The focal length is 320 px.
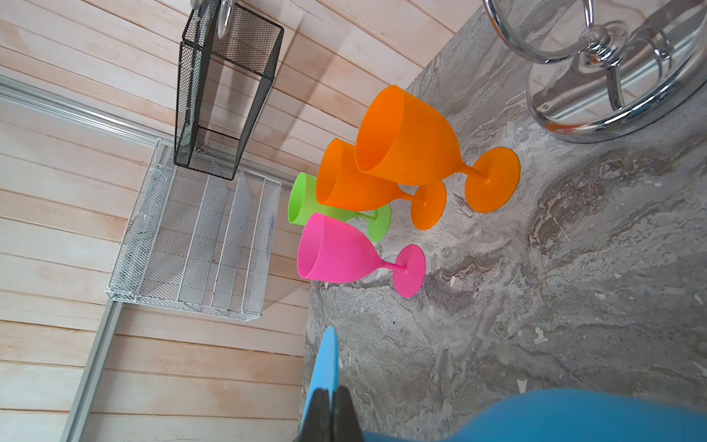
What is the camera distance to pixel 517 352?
320mm

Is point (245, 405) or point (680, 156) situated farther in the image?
point (245, 405)

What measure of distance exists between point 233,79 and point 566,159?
0.617 metres

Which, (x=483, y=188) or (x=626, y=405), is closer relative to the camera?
(x=626, y=405)

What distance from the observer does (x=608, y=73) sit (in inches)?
11.32

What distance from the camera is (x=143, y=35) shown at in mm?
583

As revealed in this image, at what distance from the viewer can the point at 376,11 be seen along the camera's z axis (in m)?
0.536

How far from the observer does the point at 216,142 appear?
74.0 cm

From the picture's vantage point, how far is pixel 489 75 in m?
0.446

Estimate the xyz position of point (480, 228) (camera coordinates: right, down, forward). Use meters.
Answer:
(0.150, 0.008, 0.396)

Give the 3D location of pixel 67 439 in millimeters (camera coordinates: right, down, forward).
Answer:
(-523, 375, 539)

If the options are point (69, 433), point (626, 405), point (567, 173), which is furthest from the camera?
point (69, 433)

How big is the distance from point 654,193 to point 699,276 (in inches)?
2.44

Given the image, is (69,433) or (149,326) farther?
(149,326)

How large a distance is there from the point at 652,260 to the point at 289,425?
30.65 inches

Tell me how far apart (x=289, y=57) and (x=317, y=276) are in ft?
1.423

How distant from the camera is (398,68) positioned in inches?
24.69

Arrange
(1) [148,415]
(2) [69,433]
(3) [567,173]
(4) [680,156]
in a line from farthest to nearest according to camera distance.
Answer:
(1) [148,415] > (2) [69,433] > (3) [567,173] > (4) [680,156]

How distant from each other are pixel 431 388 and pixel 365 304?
0.653 ft

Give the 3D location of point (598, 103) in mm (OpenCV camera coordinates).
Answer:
(207, -93, 290)

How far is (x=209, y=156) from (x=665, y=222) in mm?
744

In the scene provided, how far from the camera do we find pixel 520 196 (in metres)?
0.359

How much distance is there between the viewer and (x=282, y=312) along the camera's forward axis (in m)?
0.849
